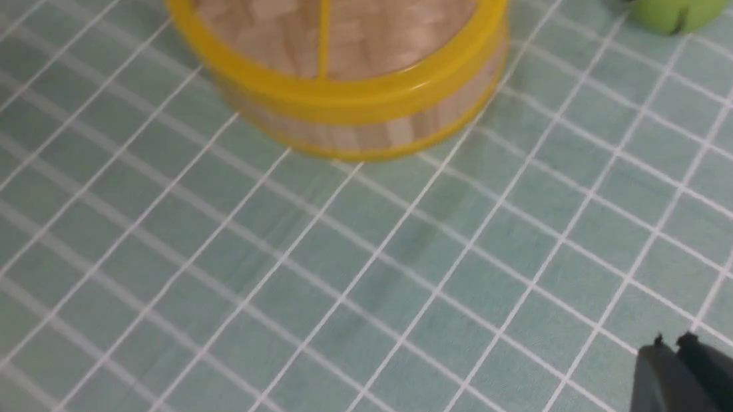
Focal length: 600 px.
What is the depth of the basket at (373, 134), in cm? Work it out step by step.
Real size ≈ 19.1 cm
Edge pixels: (214, 78), (500, 78)
Size in the image = 500 − 214 = 286 px
Depth = focal length × real size ÷ size in the image = 600 × 19.1 ÷ 286 = 40.1 cm
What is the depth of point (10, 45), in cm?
47.0
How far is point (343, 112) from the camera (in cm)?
36.6
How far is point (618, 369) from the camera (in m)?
0.375
